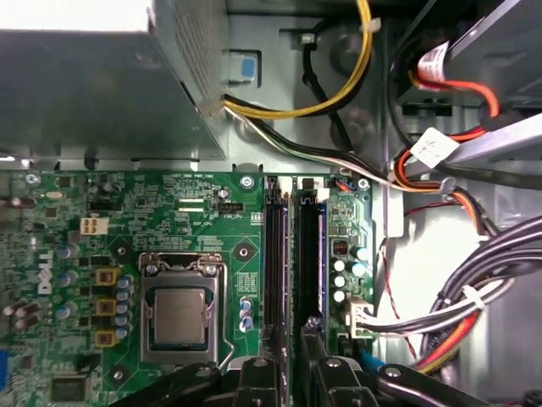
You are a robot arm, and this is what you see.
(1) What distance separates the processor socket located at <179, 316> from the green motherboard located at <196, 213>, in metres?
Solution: 0.062 m
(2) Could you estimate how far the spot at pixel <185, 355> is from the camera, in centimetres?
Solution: 19.8 cm
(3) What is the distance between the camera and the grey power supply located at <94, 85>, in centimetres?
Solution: 9.6 cm
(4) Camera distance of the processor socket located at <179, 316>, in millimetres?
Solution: 199 mm
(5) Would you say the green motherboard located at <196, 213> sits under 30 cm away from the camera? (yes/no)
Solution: yes
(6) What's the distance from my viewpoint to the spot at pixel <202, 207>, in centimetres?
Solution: 20.8 cm
